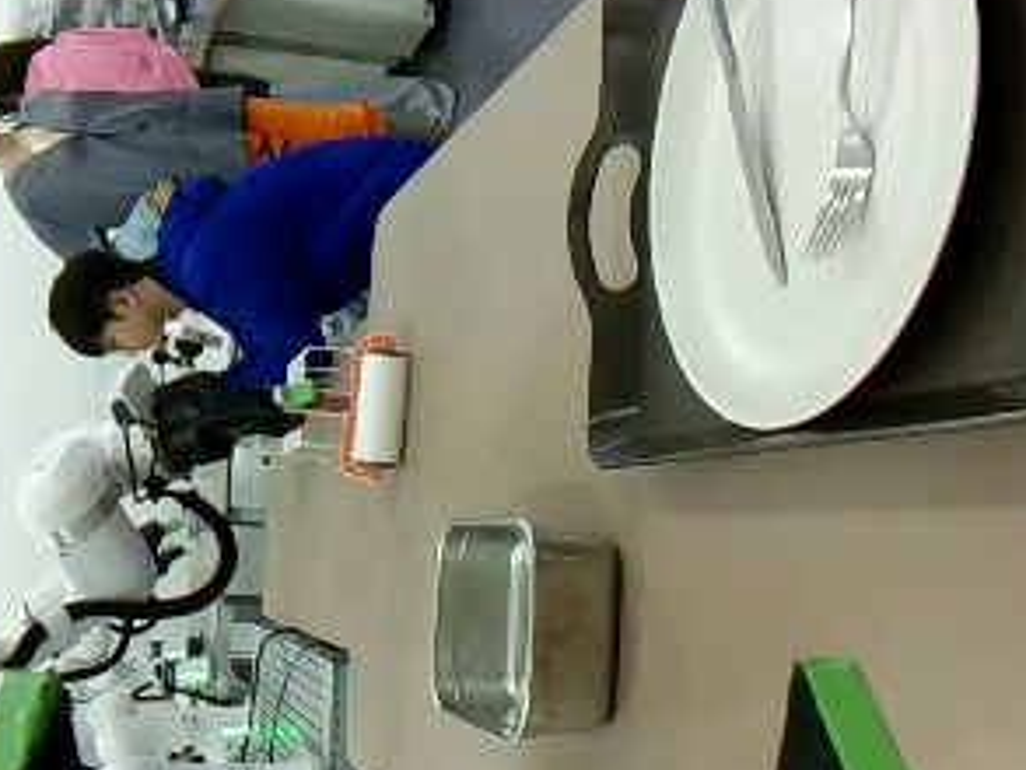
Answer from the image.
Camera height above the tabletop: 29.8 cm.
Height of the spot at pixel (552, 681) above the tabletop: 4.4 cm.
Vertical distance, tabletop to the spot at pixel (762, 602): 0.0 cm.
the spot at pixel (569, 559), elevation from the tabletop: 3.5 cm.
